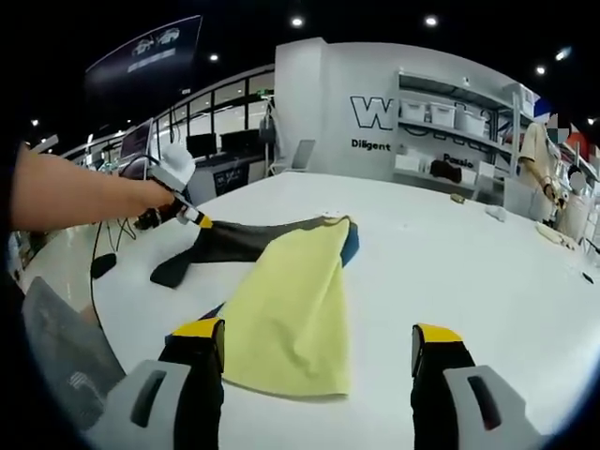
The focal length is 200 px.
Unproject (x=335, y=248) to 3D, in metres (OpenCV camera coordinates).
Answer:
(0.042, 0.026, 0.359)

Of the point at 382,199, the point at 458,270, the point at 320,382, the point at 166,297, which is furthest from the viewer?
the point at 382,199

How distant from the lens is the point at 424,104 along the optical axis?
1481 mm

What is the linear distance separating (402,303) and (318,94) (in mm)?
2629

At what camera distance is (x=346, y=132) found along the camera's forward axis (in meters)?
2.423

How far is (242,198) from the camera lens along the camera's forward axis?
0.716 m

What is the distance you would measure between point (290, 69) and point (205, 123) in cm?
264.6

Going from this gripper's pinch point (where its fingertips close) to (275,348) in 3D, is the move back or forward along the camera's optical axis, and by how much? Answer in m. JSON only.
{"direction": "forward", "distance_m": 0.072}

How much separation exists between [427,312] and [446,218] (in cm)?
47.1

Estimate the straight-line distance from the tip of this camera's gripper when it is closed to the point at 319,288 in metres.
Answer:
0.148

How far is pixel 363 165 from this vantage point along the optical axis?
2539 millimetres

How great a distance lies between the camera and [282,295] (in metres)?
0.272

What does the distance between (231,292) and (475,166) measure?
8.486ft

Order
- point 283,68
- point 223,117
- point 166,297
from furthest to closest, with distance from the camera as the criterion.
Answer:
point 223,117 > point 283,68 > point 166,297

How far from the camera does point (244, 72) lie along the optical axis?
2.717 metres

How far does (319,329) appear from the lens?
0.223 meters

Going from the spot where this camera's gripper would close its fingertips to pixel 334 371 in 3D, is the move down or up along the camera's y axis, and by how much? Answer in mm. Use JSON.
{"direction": "down", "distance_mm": 89}

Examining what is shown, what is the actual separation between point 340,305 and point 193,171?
0.333m

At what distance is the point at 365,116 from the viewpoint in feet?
7.335

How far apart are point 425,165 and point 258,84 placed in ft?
10.595

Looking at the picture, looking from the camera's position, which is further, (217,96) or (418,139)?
(217,96)

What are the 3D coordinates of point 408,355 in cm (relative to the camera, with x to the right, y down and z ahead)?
(11.5, 14.5, 18.4)

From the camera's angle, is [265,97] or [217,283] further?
[265,97]

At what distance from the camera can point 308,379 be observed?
0.543 feet

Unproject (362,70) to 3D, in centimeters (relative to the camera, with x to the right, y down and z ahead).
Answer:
(67.3, -220.9, 191.7)

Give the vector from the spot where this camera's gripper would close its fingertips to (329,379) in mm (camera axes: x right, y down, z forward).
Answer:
(6, 94, 36)

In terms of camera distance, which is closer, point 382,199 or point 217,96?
point 382,199
